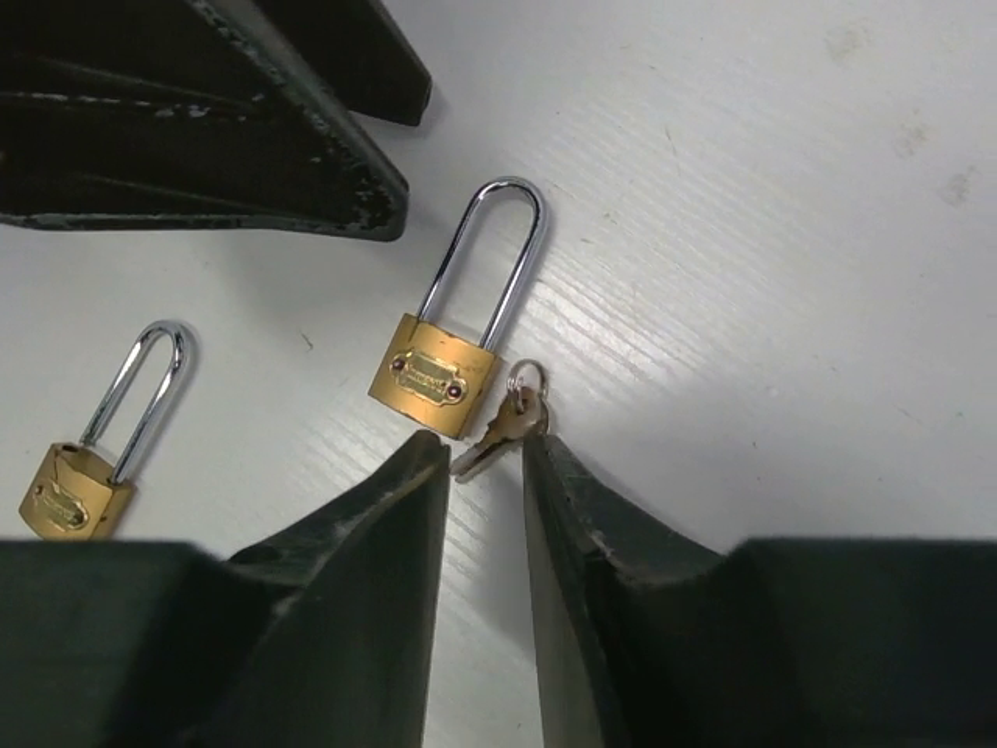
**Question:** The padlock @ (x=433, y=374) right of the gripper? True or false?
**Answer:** False

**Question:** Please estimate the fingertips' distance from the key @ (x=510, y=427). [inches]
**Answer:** About 0.8 inches

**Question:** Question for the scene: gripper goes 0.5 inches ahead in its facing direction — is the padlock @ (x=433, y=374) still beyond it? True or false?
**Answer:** True

